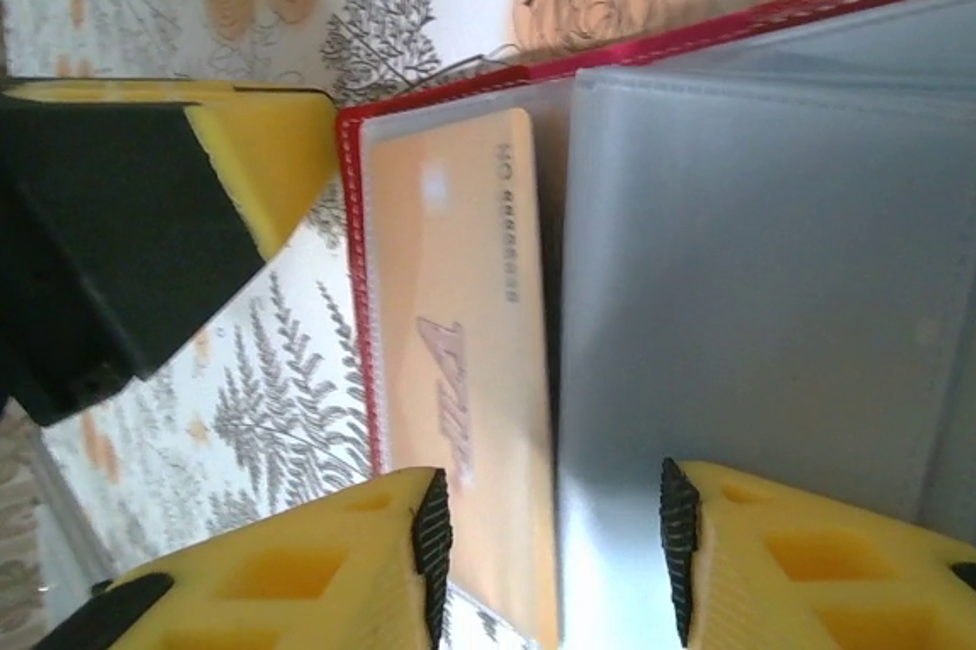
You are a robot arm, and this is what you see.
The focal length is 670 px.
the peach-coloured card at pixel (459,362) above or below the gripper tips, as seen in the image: Above.
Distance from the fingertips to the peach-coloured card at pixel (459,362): 35 mm.
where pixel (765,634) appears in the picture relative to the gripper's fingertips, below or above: Below.
